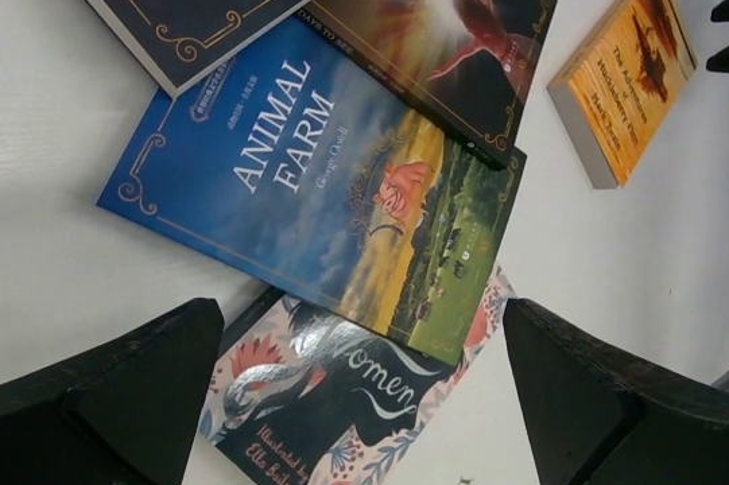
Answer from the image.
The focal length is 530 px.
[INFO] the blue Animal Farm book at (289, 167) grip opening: 12 centimetres.
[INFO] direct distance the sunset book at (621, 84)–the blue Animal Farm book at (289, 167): 31 centimetres.
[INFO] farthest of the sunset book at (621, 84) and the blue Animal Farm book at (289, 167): The sunset book.
